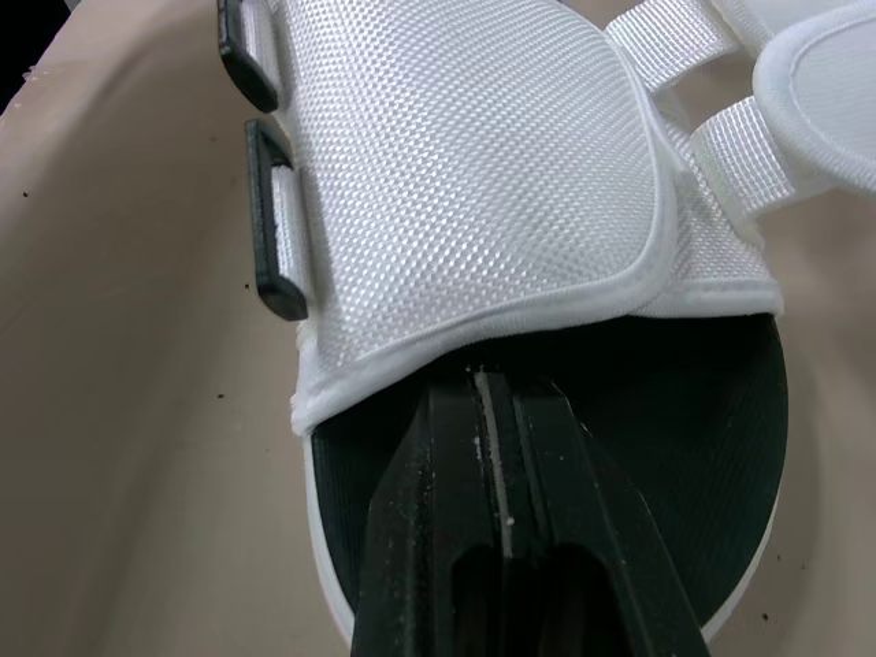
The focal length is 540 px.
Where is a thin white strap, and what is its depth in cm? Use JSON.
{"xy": [756, 178], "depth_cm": 10.2}
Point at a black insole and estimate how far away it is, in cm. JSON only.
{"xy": [682, 397], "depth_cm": 10.3}
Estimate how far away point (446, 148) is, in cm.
9.0
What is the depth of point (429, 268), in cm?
8.1
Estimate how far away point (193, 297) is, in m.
0.156
